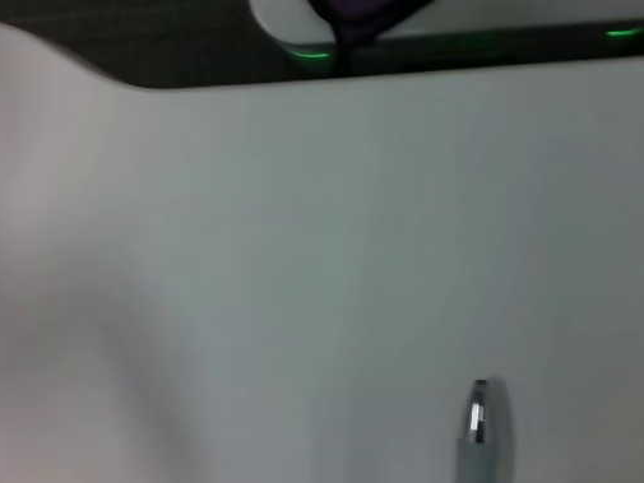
lens-to-surface at (302,45) distance:
78 centimeters.
lens-to-silver pen at (477,465) distance:
23 centimeters.
lens-to-surface at (250,191) distance:
23 centimeters.
lens-to-surface at (300,469) distance:
24 centimeters.
lens-to-surface at (600,65) distance:
22 centimeters.
lens-to-surface at (452,330) distance:
23 centimeters.
